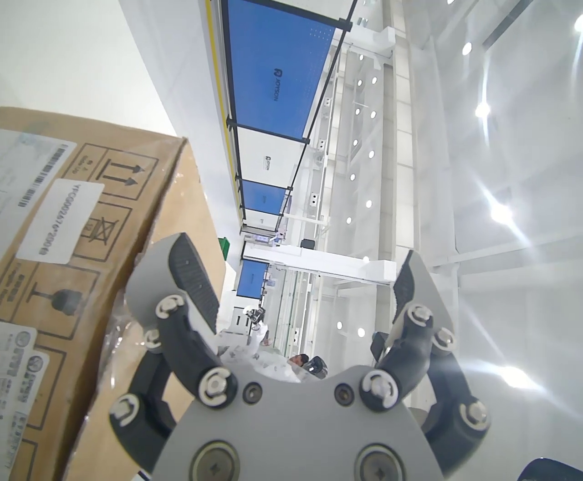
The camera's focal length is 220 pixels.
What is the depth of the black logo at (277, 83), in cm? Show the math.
Physical span ≈ 31.9 cm
Edge pixels: (277, 100), (278, 69)
Span in pixels = √((278 - 277)² + (100 - 69)²) = 31 px
Depth = focal length × physical span / span in pixels = 220 × 31.9 / 31 = 226.4 cm
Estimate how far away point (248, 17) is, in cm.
176.2
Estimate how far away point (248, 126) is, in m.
2.905
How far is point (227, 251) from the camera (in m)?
2.302
